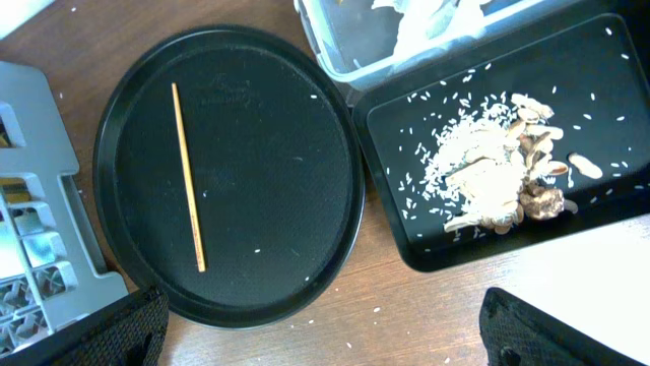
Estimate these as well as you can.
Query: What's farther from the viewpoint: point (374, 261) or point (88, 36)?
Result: Point (88, 36)
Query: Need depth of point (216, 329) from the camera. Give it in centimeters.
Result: 43.3 centimeters
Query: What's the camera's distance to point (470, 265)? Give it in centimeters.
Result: 35.0 centimeters
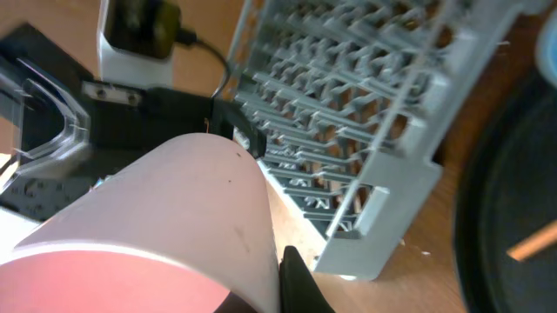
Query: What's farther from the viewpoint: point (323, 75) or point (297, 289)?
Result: Point (323, 75)
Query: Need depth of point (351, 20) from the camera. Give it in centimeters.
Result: 44.3 centimeters
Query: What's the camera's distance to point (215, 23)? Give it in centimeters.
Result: 77.8 centimeters
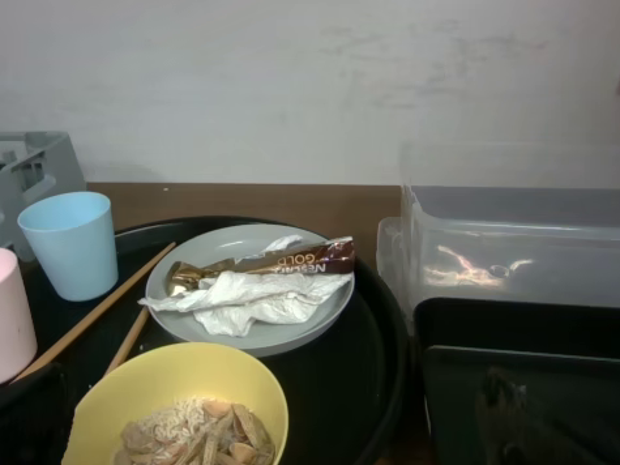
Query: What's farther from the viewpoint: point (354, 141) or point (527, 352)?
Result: Point (354, 141)
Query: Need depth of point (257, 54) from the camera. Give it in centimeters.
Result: 55.0 centimeters
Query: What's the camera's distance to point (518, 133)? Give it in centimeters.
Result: 58.6 centimeters
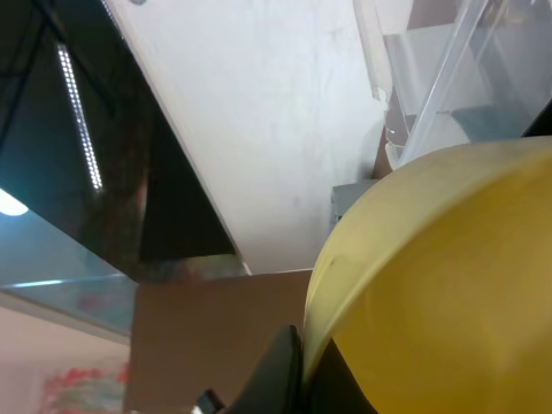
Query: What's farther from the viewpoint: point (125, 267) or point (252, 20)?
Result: Point (125, 267)
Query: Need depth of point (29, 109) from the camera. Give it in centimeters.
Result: 72.2 centimeters
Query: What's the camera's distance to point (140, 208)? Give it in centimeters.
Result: 101.4 centimeters
